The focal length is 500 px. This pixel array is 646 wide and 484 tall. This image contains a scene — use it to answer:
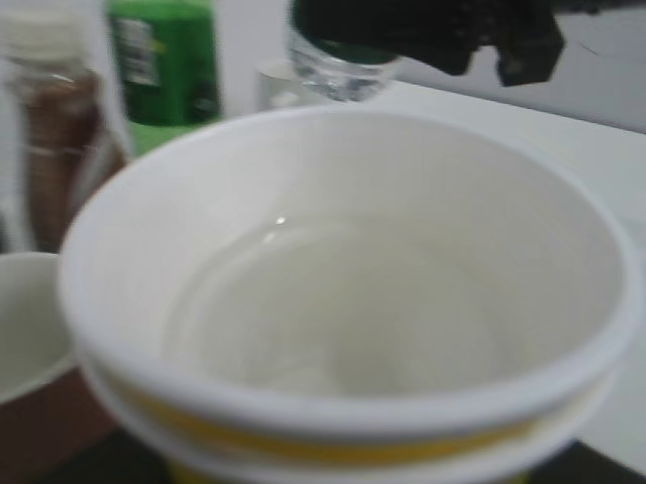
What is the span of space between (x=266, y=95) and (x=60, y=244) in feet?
0.881

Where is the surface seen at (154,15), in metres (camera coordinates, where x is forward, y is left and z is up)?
(0.270, 0.090, 0.113)

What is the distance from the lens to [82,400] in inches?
5.79

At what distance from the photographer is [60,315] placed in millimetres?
195

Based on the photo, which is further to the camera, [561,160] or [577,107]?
[577,107]

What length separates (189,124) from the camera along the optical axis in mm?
302

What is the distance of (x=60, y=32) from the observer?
0.665ft

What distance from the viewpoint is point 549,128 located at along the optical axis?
1.903 feet

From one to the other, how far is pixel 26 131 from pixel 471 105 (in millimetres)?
549

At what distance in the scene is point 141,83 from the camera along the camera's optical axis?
28.8 centimetres

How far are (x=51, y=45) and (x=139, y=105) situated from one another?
0.308 ft

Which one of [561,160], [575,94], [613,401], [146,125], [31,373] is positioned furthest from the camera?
[575,94]

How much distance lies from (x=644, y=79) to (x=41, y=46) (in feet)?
2.003

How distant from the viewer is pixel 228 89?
602 mm

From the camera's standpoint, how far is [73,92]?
21.5cm

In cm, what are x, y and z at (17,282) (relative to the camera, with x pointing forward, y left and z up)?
(19.0, 11.5, -2.2)

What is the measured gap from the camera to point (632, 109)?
58.8 cm

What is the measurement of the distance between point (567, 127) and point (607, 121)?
0.066 m

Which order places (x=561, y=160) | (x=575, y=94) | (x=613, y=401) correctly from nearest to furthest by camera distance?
(x=613, y=401) < (x=561, y=160) < (x=575, y=94)

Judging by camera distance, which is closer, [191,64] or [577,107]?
[191,64]

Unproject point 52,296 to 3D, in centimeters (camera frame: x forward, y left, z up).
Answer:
(19.2, 10.3, -2.7)

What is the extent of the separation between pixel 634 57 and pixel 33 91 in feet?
1.996

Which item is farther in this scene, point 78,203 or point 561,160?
point 561,160
